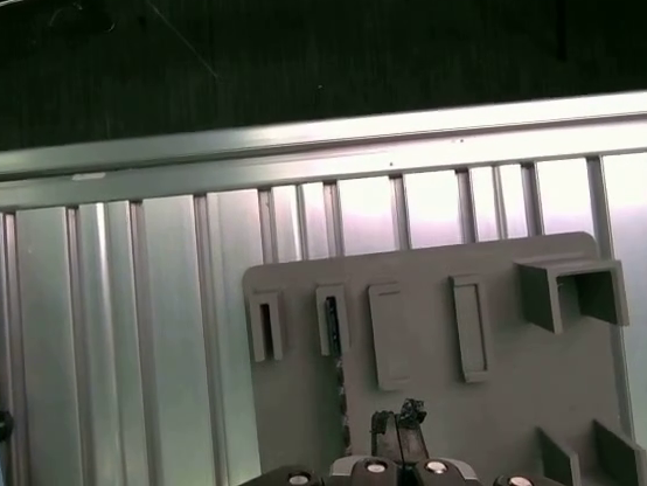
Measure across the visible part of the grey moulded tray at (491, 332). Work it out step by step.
Physical span ≈ 20.9 cm
Edge pixels: (255, 395), (612, 359)
Span in pixels = √((612 − 255)² + (395 − 359)²) = 359 px
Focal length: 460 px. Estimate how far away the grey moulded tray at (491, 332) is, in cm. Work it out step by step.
Distance from the camera = focal length × physical span ÷ span in pixels = 460 × 20.9 ÷ 359 = 26.8 cm
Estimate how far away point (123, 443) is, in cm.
27.2
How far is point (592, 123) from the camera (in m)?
0.275
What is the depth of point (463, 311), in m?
0.258
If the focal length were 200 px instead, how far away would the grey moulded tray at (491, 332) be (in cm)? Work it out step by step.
Distance from the camera = focal length × physical span ÷ span in pixels = 200 × 20.9 ÷ 359 = 11.6 cm
